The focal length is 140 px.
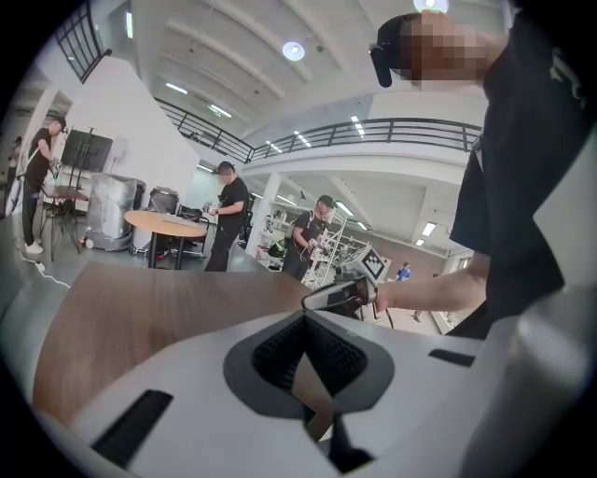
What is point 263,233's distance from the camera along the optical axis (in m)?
3.26

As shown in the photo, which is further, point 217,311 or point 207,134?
point 207,134

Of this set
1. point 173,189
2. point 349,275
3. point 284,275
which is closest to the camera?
point 349,275

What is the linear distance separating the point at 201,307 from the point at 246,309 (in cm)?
17.1

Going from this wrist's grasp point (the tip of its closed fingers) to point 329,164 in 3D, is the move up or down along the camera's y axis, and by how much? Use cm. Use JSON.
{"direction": "up", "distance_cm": 141.8}

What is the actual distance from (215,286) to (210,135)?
226.60 inches

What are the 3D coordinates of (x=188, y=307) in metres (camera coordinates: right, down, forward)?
(-0.385, 0.232, 0.389)

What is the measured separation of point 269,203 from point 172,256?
234.7cm

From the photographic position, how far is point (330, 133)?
104.38 inches

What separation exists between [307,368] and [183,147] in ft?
13.26

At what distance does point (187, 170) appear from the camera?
8.164 ft

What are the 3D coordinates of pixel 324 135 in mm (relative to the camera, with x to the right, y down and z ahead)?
(592, -2557, 2938)

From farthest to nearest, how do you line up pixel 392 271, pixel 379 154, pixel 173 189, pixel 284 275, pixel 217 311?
pixel 392 271 > pixel 173 189 > pixel 379 154 > pixel 284 275 > pixel 217 311

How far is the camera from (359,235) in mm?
6165

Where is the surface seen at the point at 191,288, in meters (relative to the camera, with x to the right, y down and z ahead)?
(-0.448, 0.199, 0.485)

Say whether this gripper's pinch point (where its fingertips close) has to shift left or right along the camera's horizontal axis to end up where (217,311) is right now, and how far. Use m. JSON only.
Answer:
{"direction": "left", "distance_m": 0.305}

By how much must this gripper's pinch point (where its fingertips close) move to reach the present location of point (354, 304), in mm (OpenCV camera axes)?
(100, 72, 142)

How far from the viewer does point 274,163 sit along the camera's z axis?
3.41 m

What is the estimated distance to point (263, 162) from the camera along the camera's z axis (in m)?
3.66

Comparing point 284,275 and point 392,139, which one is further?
point 392,139

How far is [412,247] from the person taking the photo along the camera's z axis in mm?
4906

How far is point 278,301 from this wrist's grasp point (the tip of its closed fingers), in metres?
0.61

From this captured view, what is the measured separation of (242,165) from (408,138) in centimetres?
501.0

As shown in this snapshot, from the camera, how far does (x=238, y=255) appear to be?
3.25 metres

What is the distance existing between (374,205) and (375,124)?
231.5 centimetres

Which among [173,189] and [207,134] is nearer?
[173,189]

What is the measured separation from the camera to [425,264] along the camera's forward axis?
447.4 cm
